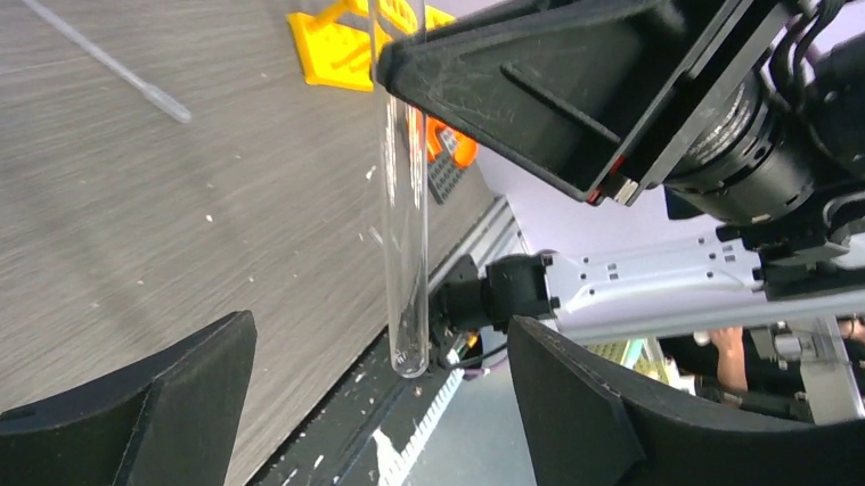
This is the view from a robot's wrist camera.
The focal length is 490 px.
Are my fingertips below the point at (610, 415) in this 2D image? no
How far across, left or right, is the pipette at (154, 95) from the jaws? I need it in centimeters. 18.3cm left
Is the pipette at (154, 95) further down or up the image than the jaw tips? up
